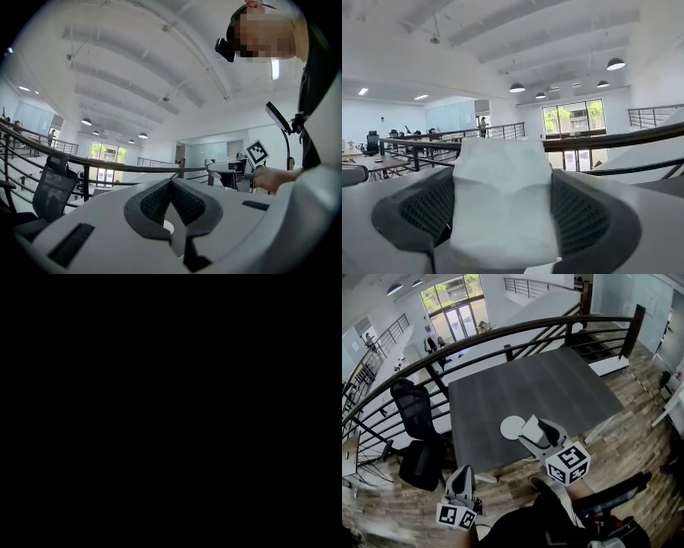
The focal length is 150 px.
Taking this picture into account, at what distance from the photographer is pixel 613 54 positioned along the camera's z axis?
4.864 metres

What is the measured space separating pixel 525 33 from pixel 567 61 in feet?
8.662

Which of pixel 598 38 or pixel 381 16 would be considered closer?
pixel 381 16

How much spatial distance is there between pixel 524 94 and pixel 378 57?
640.9cm

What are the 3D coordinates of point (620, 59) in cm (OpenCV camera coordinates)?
(298.0, -192.7, 321.9)

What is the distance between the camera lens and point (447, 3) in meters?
2.005

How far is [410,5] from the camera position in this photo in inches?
75.54

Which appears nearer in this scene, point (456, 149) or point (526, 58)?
point (456, 149)

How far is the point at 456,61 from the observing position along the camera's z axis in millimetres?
4249

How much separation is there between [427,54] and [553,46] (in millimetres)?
4207

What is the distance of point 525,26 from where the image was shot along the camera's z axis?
3.459 metres

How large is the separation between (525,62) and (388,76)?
197.09 inches

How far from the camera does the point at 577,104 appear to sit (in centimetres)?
714.8

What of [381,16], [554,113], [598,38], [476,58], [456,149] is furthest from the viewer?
[554,113]

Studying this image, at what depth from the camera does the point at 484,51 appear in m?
4.685

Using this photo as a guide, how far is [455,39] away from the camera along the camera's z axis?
12.154 ft

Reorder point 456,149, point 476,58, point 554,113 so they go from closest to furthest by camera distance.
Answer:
1. point 456,149
2. point 476,58
3. point 554,113

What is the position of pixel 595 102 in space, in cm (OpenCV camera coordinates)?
(417.6, -158.0, 688.2)

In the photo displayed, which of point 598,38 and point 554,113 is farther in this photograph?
point 554,113

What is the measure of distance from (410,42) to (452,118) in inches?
153.78

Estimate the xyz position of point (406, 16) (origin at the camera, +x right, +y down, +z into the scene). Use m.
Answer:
(-2.457, -2.606, 2.192)

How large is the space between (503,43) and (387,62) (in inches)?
140.58

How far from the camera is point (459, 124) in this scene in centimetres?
640.6
